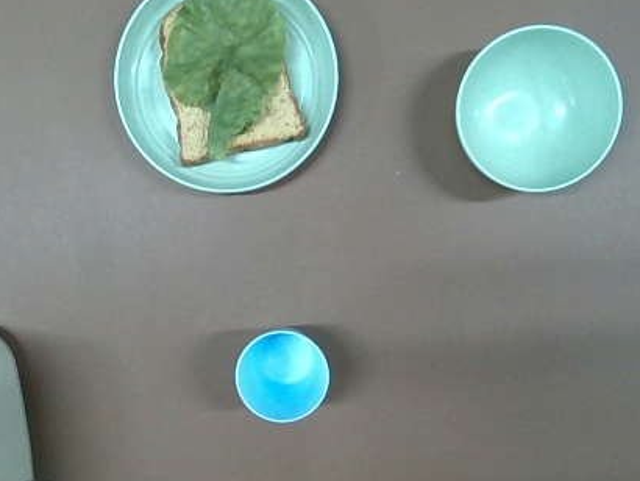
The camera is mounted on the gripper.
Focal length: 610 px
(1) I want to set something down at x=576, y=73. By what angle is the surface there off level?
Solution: 54 degrees
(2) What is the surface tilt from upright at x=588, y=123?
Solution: 34 degrees
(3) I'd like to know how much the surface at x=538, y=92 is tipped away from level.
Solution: 22 degrees
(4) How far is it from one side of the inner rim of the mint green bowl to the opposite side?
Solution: 12.4 centimeters
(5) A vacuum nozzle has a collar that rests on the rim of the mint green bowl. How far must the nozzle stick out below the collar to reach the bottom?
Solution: 4.3 centimeters
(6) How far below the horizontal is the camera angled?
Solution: 88 degrees
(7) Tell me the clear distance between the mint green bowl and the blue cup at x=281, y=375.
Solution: 21.3 centimeters
